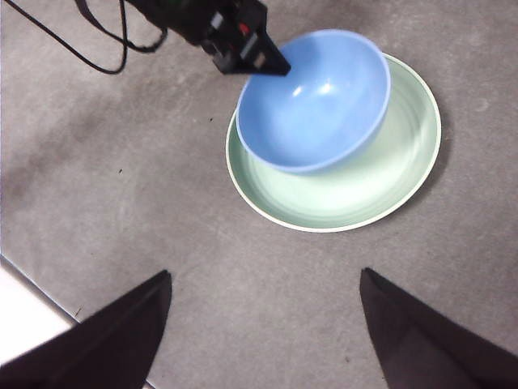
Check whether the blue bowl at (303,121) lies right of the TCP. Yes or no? Yes
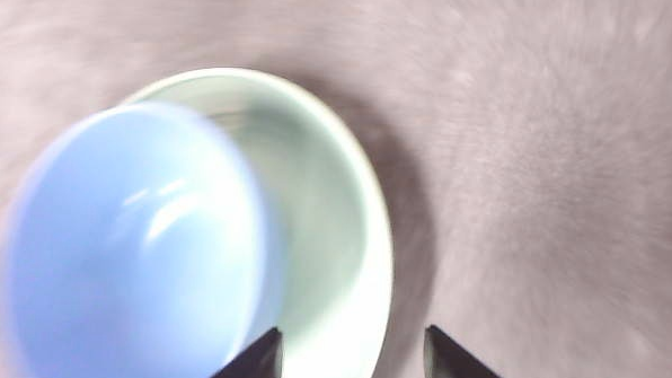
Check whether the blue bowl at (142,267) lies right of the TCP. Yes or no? No
